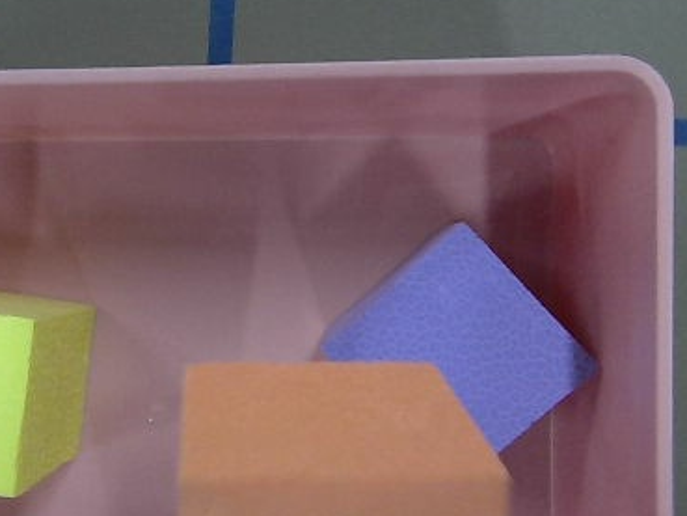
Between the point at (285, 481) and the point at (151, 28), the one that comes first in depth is the point at (285, 481).
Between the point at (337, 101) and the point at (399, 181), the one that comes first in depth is the point at (337, 101).
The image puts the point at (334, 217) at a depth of 0.33 metres.
